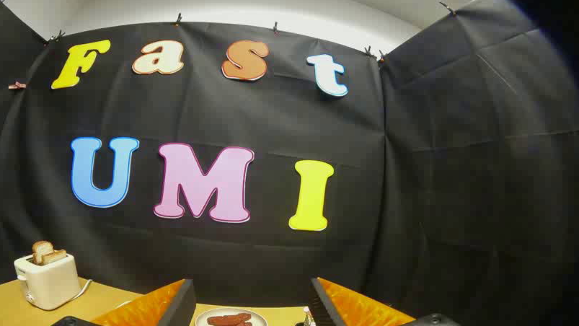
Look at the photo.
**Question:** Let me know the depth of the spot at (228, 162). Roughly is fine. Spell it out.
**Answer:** thirty-two inches

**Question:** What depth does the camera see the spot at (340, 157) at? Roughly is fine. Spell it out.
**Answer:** thirty-seven inches

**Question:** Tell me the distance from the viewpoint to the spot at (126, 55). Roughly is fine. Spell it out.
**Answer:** thirty-one inches

